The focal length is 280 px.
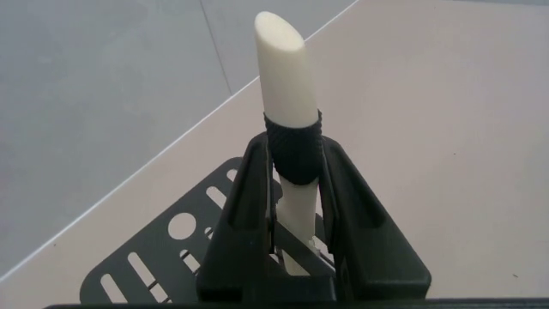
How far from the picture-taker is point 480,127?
0.47 meters

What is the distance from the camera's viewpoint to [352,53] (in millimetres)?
706

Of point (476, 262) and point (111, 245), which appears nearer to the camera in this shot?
point (476, 262)

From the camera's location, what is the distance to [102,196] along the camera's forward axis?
0.49 meters

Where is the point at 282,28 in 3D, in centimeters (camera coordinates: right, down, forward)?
(0.3, -3.9, 8.3)

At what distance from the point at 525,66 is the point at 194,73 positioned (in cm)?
67.4

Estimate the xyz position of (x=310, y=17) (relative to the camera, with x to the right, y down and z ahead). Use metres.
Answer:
(0.103, -0.376, 0.746)

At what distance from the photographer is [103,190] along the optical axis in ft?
1.59

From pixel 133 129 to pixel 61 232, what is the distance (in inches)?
8.04

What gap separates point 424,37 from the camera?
2.334 ft

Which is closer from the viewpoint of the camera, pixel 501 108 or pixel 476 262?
pixel 476 262

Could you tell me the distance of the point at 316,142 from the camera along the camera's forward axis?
9.8 centimetres

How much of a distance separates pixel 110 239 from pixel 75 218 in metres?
0.09

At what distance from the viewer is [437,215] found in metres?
0.37

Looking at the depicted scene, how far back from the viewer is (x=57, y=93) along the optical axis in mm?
379

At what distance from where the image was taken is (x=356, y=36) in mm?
747

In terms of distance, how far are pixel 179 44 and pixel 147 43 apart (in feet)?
0.20

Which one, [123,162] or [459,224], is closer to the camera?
[459,224]

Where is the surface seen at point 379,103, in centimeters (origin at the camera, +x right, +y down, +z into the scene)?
(21.5, -10.9, 56.0)

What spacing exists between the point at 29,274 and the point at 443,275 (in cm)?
57.3

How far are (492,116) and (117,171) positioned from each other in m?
0.67
